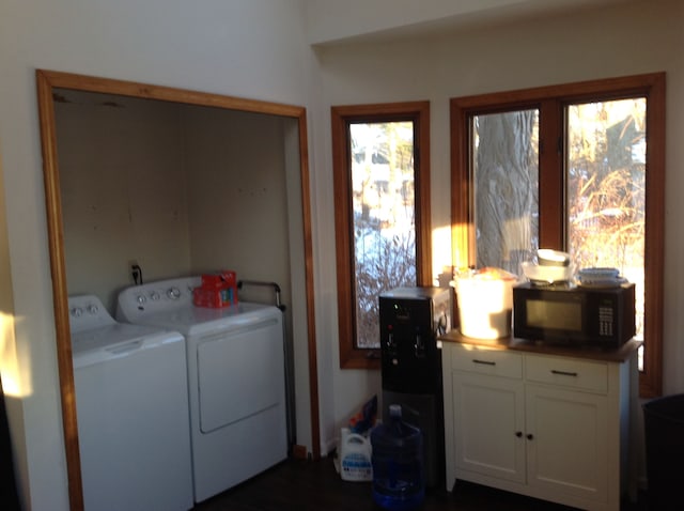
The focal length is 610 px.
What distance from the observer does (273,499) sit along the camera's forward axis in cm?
330

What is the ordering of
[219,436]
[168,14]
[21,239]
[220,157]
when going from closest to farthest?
[21,239] → [168,14] → [219,436] → [220,157]

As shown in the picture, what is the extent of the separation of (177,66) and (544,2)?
1.75m

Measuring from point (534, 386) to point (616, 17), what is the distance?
1867 millimetres

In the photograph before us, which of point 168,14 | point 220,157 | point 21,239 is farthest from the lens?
point 220,157

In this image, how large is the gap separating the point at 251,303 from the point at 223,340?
61 cm

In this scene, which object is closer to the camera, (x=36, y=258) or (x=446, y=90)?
(x=36, y=258)

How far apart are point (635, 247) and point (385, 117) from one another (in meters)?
1.57

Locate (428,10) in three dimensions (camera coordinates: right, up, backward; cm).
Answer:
(44, 127, -317)

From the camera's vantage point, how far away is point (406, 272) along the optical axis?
380 cm

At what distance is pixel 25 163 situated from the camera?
2.29 meters

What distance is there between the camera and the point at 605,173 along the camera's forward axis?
3197 mm

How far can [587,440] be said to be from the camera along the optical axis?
2.86 m

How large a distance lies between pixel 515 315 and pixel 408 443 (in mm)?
865

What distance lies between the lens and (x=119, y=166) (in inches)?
152

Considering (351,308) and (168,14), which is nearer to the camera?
(168,14)

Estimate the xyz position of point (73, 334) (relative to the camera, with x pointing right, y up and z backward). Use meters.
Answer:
(-1.39, -0.41, -3.17)

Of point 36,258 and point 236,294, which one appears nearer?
point 36,258

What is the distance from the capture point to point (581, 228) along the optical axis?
10.8 feet

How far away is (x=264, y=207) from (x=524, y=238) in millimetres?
1587

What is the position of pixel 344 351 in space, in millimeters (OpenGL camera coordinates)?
(17, -598, -3836)

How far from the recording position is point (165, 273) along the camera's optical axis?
4145 millimetres

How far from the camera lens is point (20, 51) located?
2.26m
